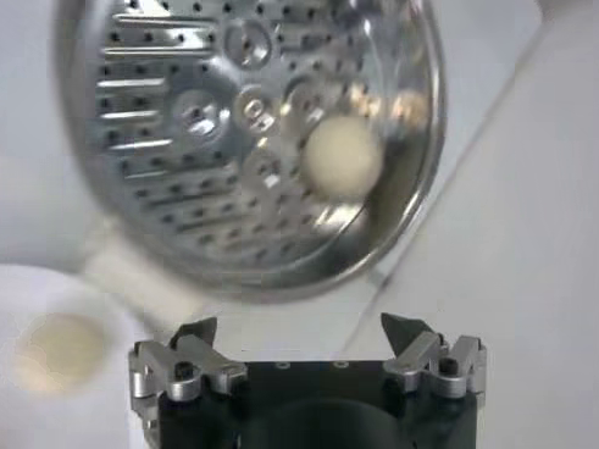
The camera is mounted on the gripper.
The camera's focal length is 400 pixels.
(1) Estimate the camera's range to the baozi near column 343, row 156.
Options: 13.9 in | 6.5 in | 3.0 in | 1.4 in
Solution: 13.9 in
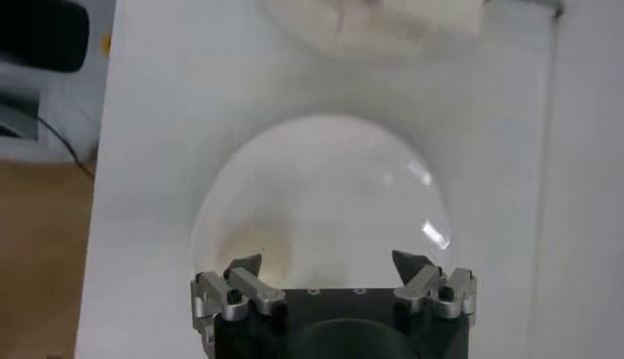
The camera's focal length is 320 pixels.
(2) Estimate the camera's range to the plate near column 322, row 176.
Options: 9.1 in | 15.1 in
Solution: 15.1 in
